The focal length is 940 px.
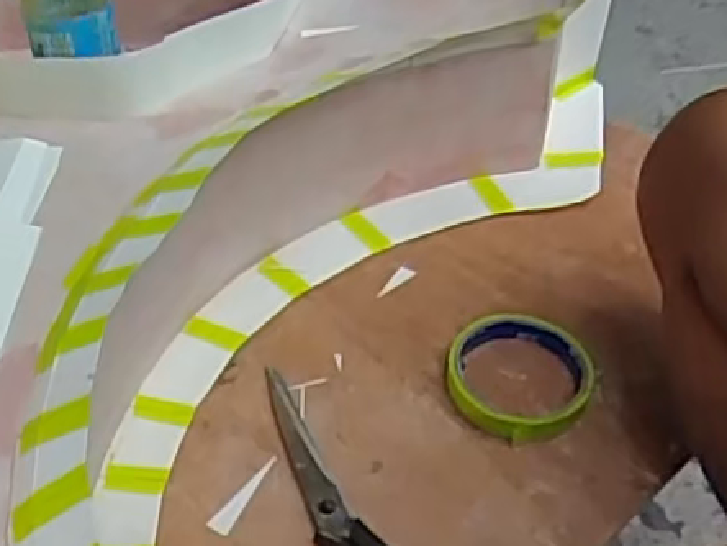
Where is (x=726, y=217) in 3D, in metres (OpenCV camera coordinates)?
(0.182, -0.031, 0.541)

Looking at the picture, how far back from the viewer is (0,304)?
0.494 m

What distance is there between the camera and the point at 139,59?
0.599 m

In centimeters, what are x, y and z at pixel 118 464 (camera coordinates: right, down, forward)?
(-15.6, 12.1, 58.1)

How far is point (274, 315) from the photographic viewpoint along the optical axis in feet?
2.248

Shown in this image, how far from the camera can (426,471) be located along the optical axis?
0.598m

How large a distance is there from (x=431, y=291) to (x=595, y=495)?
0.588ft

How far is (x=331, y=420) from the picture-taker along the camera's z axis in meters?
0.620

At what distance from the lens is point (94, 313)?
0.470 meters

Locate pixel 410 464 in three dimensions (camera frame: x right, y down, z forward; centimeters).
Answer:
(2.2, 11.6, 60.1)

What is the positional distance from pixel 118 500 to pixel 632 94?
0.945m

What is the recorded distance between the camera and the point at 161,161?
1.928ft

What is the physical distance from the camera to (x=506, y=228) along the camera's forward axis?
75.2 cm

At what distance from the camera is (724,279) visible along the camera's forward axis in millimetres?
538

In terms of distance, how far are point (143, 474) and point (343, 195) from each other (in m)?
0.272
